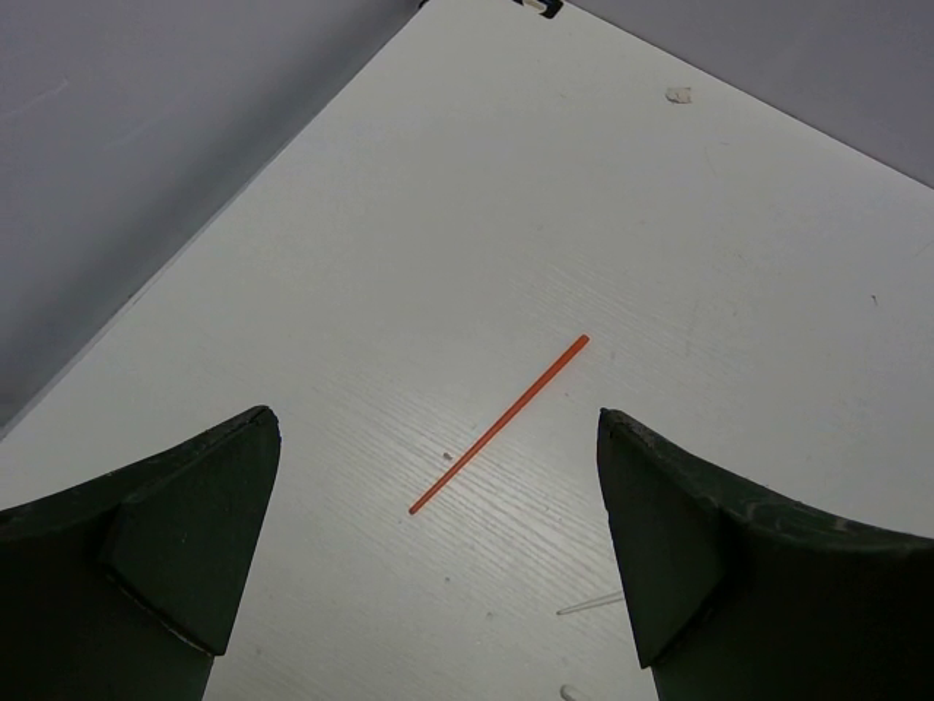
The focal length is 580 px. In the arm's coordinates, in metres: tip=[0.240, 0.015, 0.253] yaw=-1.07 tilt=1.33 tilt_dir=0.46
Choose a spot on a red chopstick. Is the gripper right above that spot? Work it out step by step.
Red chopstick: at (581, 342)
Where the gripper would land: (384, 541)
Offset right in the image ≈ 0.142 m
Offset up in the image ≈ 0.151 m
Image right, in the arm's axes = (cos(yaw), sin(yaw)) = (cos(-1.07), sin(-1.07)) = (0.480, -0.877)
Image up, in the arm's axes = (-sin(yaw), cos(yaw)) = (0.877, 0.480)
Move = offset right · image right + offset up · image up = 0.142 · (0.480, -0.877) + 0.151 · (0.877, 0.480) = (0.201, -0.052) m
New position = tip + move = (0.240, 0.015) + (0.201, -0.052) = (0.441, -0.037) m
Length of the move = √(0.201² + (-0.052)²) = 0.208 m
Lined up (within 0.02 m)? 0.208 ≥ 0.02, so no
